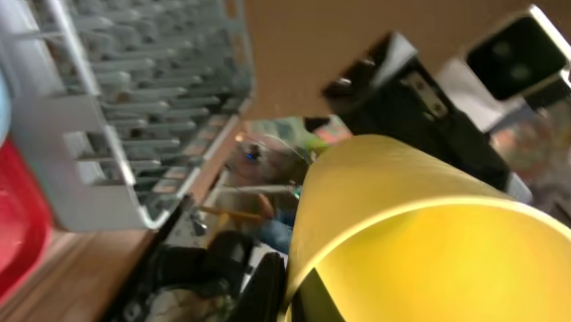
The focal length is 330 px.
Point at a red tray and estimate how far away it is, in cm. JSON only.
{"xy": [8, 222], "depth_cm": 30.1}
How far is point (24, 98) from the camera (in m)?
0.284
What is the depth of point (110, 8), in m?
0.423
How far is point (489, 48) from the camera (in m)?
0.198
